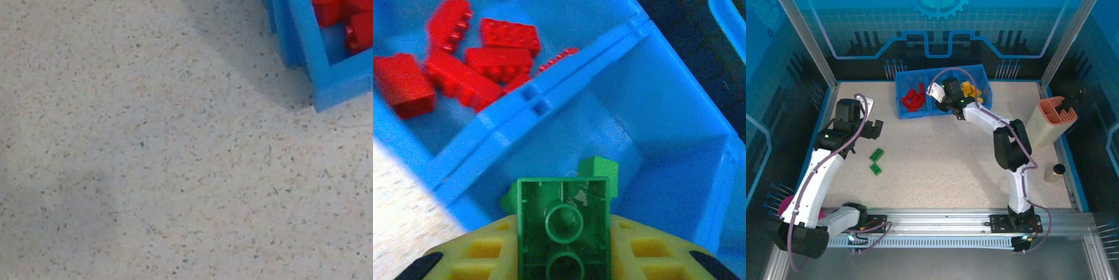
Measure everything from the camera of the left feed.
### How far off is the point at (107, 63) from whoever took this picture?
46.7 centimetres

### How far off is the point at (213, 86) from whoever took this picture?
42.6 centimetres

### How far off is the point at (0, 201) from whoever took this picture?
42.9 centimetres

### How far off is the point at (143, 229) from whoever took this picture?
38.3 centimetres

### How far off is the point at (361, 181) from whoever took this picture?
35.9 centimetres

